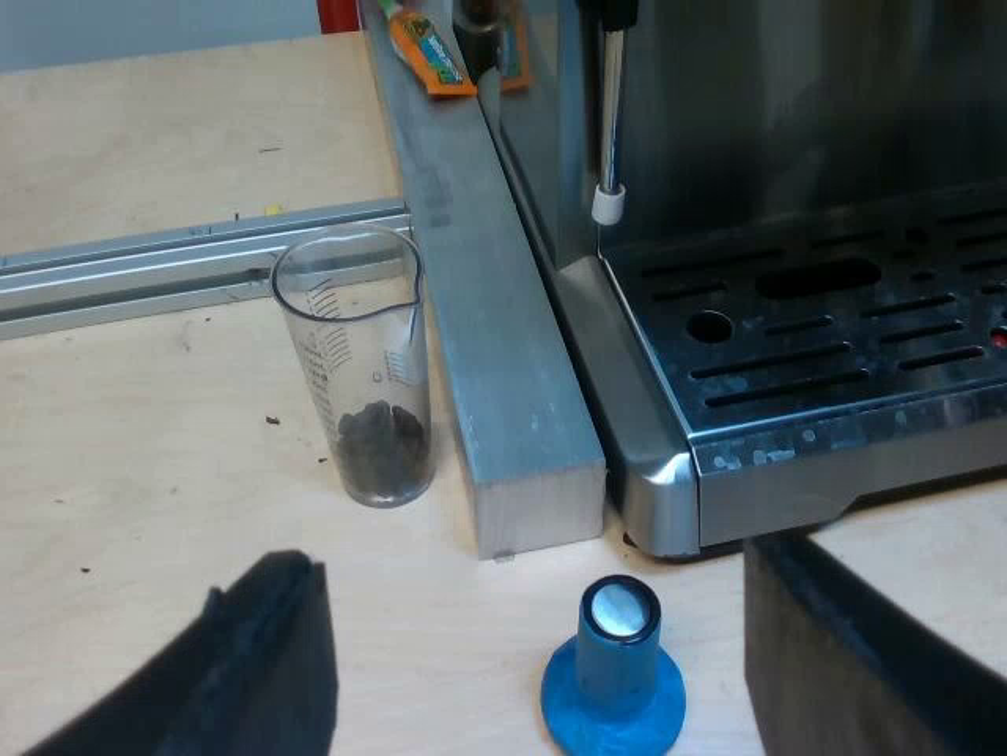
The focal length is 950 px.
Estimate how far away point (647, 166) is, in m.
0.396
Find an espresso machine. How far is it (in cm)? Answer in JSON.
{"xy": [789, 238], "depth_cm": 42.6}
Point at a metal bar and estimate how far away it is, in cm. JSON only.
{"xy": [488, 345], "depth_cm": 39.3}
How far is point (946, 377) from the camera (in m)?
0.368
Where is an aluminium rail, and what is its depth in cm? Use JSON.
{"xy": [140, 268], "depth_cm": 46.5}
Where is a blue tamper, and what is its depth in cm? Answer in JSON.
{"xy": [616, 676], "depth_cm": 29.5}
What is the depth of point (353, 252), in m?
0.354
